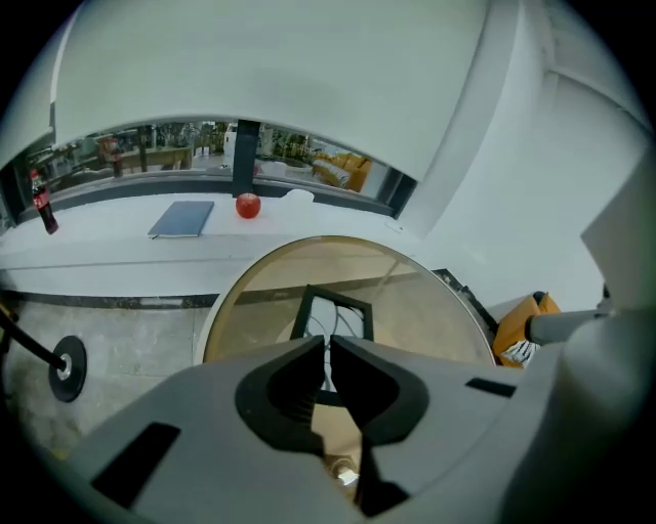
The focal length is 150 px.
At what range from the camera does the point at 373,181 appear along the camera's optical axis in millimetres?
1086

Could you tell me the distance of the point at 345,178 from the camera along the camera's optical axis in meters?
2.128

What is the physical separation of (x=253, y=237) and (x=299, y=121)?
40.1cm

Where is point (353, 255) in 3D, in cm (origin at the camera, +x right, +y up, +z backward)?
(7.6, 2.1, -46.0)

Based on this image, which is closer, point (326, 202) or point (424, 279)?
point (424, 279)

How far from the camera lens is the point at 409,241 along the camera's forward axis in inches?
30.49

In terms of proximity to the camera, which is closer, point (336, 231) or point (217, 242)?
point (217, 242)

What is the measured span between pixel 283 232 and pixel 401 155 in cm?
64.0

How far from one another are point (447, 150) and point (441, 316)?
2.790 ft

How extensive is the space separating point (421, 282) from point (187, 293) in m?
0.829

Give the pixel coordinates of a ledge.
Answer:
(101,242)

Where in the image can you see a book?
[183, 218]

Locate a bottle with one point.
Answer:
(41,201)

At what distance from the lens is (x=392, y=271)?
1.629 ft

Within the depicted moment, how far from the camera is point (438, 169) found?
67.5cm

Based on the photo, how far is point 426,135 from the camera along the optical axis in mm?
549

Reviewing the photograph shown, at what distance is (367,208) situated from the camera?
0.883m

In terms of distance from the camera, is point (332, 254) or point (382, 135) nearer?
point (332, 254)

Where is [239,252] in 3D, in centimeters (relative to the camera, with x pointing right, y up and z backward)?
(-26.5, 3.0, -42.8)

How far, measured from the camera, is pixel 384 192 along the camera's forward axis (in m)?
1.011
